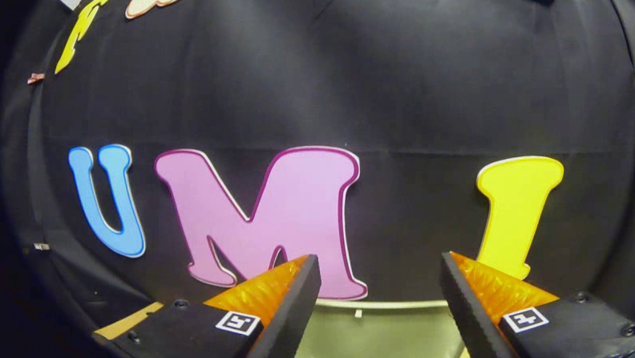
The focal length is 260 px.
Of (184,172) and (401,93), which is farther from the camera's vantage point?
(184,172)

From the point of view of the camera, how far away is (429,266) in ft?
1.108

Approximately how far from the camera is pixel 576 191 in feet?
0.836

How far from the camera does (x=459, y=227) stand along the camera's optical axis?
1.024 ft

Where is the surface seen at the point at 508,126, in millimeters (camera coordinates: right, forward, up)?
(252, 264, 74)

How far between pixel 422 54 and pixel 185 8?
42.7 centimetres

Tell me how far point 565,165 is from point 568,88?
14.2cm

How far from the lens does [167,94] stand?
13.95 inches

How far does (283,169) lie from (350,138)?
102 millimetres

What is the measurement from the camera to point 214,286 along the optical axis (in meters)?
0.440

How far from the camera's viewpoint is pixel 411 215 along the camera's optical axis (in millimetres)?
322

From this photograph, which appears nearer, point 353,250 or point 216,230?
point 353,250

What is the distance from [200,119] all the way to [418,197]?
0.338 meters

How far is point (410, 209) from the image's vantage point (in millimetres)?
320

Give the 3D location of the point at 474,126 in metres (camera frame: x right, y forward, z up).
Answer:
(0.199, 0.276, 0.073)

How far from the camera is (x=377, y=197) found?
326 mm
